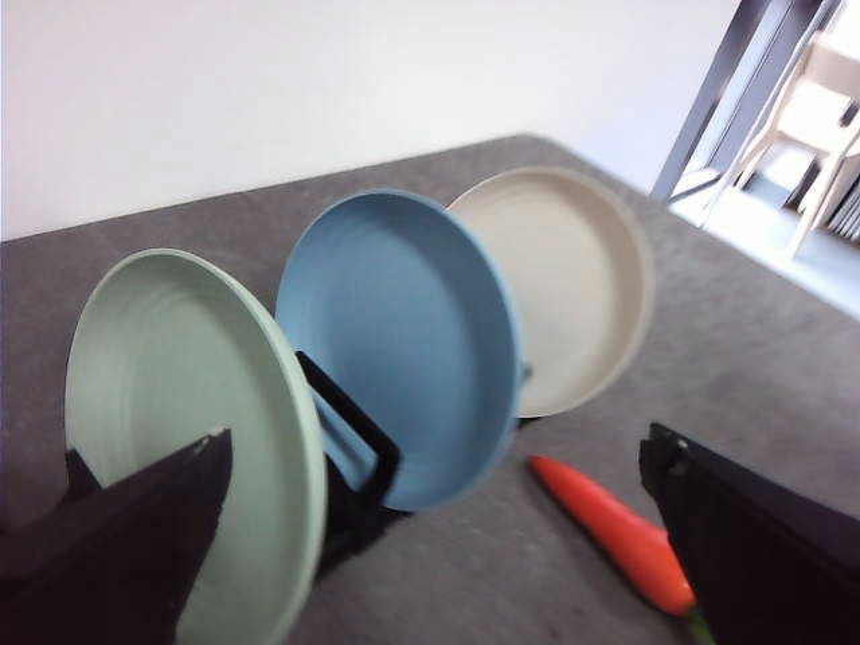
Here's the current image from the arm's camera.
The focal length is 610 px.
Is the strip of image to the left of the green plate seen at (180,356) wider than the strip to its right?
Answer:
No.
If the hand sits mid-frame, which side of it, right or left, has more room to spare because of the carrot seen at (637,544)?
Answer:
Left.
